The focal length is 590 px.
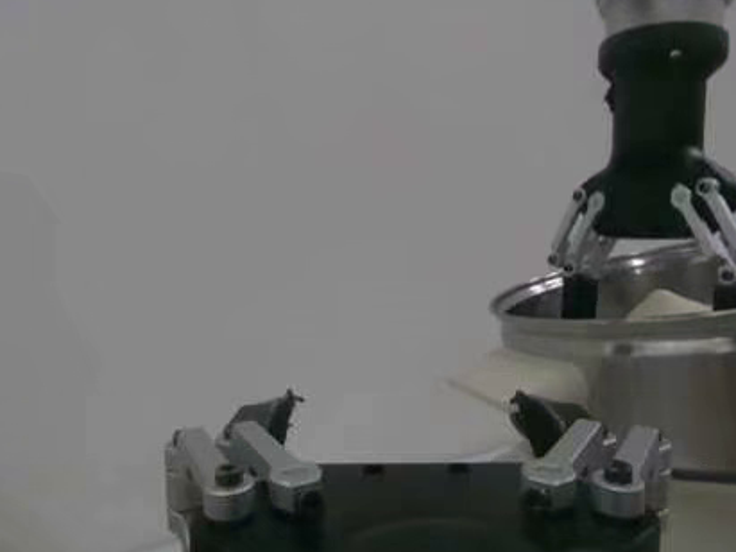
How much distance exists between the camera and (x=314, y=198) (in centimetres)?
66.3

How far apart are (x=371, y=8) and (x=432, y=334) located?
1.242ft

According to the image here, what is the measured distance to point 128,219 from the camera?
632 millimetres

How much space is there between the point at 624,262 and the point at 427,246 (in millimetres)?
258

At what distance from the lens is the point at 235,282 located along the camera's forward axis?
2.150 ft

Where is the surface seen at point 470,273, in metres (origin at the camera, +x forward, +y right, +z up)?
(0.697, 0.121, 0.003)

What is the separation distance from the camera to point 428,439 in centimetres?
70.1

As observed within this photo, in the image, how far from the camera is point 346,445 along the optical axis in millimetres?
687

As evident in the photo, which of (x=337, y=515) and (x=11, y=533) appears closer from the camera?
(x=337, y=515)

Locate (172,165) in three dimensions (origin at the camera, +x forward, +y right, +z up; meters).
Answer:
(0.636, -0.210, 0.119)

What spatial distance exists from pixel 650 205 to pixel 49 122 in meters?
0.58

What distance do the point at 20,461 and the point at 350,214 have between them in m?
0.44

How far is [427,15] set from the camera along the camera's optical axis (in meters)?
0.67

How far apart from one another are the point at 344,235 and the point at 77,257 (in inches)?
11.28

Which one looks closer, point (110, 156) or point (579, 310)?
point (579, 310)

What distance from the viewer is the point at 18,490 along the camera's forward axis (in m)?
0.63

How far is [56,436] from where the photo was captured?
2.087 feet

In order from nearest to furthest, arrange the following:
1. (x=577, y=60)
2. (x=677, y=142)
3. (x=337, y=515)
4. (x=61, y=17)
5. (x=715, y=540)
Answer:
(x=337, y=515), (x=715, y=540), (x=677, y=142), (x=61, y=17), (x=577, y=60)

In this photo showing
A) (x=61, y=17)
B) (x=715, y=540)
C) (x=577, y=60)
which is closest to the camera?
(x=715, y=540)

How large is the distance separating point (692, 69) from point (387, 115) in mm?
394

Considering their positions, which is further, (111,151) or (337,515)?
(111,151)

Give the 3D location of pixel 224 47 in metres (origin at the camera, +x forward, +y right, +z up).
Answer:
(0.636, -0.155, 0.247)

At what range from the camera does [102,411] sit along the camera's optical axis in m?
0.64
